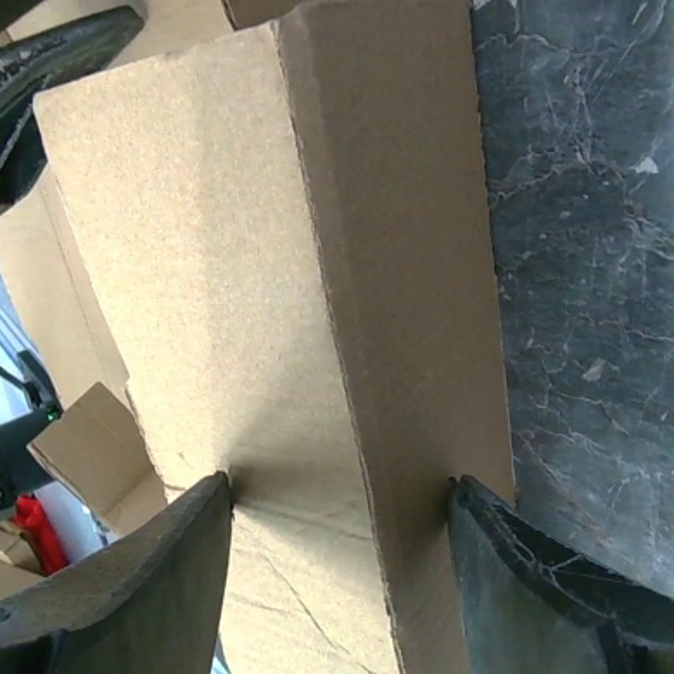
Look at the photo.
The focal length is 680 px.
Q1. what's the forward distance to the cardboard @ (270, 185) from the fingertips along the approach axis
Answer in centimetres. Leave out the unit.
A1. 1.1

Q2. lateral offset of the cardboard @ (270, 185) from the end effector's fingertips. Answer in centimetres. Leave out the unit. Count right as positive.
A2. -1.0

